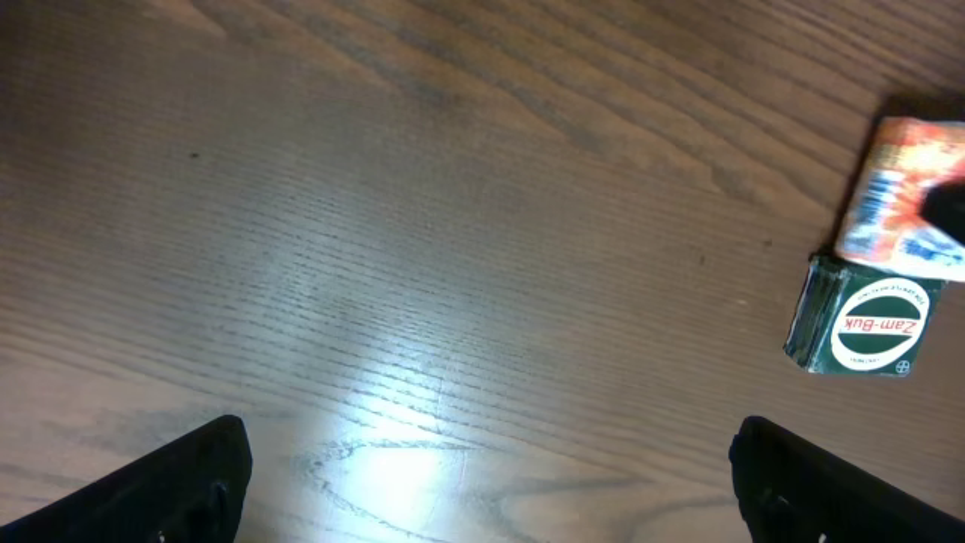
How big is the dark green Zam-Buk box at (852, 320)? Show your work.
Real size ≈ 6.5 cm
Endpoints: (799, 309), (922, 336)
Size in pixels = sqrt((922 - 799)^2 + (336 - 309)^2) = 126 px
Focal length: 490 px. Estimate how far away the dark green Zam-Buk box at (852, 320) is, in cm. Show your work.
Depth = focal length * real size / size in pixels = 490 * 6.5 / 126 = 25.3 cm
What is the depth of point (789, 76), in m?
0.24
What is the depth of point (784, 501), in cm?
7.9
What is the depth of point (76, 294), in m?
0.24
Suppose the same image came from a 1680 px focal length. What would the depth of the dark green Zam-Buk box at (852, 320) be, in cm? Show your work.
Depth = focal length * real size / size in pixels = 1680 * 6.5 / 126 = 86.7 cm
